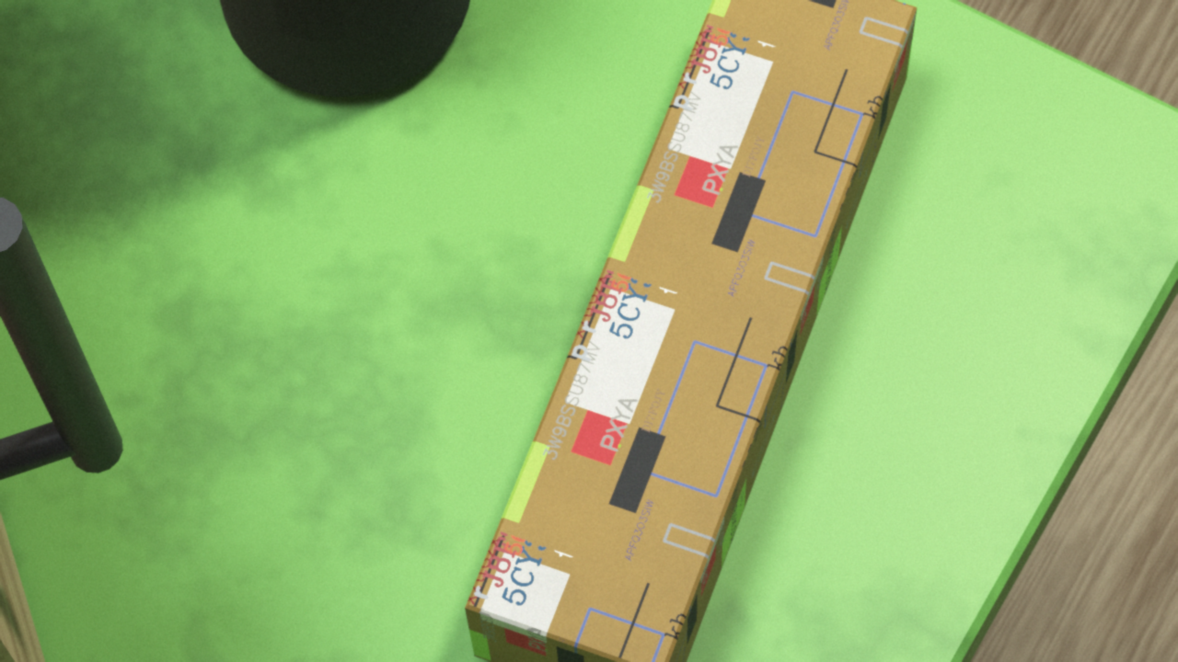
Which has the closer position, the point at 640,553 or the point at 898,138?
the point at 640,553

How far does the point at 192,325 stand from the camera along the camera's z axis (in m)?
0.754

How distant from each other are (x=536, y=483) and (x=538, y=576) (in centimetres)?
2.2

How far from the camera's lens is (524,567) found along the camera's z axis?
0.689m

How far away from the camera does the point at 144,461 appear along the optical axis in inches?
29.16

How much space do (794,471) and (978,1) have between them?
36.90 inches

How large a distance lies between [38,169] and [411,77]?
3.67 inches

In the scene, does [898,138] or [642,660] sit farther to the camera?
[898,138]

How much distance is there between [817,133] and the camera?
2.388 ft

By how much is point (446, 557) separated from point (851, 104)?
140 mm

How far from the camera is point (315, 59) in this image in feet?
2.469

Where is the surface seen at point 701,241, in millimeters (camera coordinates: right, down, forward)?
(25, -20, 718)

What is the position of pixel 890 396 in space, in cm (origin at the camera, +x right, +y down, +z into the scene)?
(7.0, 1.5, 74.2)

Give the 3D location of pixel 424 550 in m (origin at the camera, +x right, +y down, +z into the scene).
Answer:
(-0.038, 0.050, 0.730)

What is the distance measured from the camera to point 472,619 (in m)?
0.692

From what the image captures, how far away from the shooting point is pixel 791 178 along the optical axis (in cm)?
72.4

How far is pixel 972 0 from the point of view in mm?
1638

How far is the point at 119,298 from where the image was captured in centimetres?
75.7

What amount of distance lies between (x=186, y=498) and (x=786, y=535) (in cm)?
13.9

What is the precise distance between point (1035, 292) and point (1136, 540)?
0.794 meters
